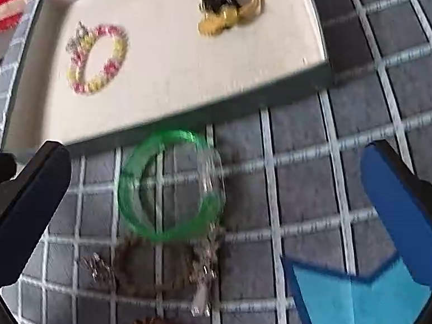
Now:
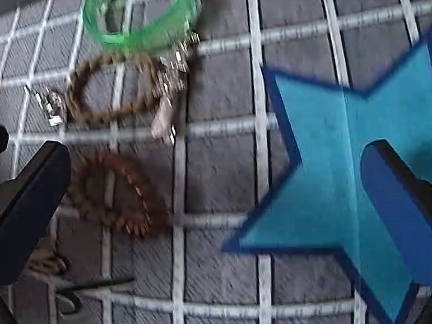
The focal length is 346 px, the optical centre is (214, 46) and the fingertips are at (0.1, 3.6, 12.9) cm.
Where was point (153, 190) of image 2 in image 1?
out of view
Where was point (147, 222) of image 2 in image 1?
out of view
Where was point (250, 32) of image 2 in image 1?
[271, 226]
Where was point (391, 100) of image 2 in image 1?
[390, 287]
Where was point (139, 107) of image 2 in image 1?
[179, 286]
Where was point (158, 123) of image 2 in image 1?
[197, 303]
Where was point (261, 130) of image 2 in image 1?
[282, 309]
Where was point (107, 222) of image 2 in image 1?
out of view
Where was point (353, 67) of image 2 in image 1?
[361, 257]
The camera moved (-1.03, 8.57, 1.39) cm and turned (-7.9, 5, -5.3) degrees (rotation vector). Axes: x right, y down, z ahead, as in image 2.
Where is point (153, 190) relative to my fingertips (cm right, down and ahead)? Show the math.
In image 1: out of view, so can't triangulate
Depth by eye ~ 15.1 cm
Right of the camera ~ -2.9 cm
Down from the camera ~ 6.8 cm
Offset = (right, down, depth) - fingertips = (-2.9, 6.8, 15.1) - (0.1, 3.6, 12.9) = (-3.0, 3.2, 2.2) cm
Between the fingers? no
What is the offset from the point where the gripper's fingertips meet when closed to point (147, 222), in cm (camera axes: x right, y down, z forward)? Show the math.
In image 1: out of view, so can't triangulate
Depth by eye ~ 14.0 cm
Right of the camera ~ -3.0 cm
Down from the camera ~ 8.0 cm
Offset = (right, down, depth) - fingertips = (-3.0, 8.0, 14.0) - (0.1, 3.6, 12.9) = (-3.1, 4.4, 1.1) cm
Between the fingers? no
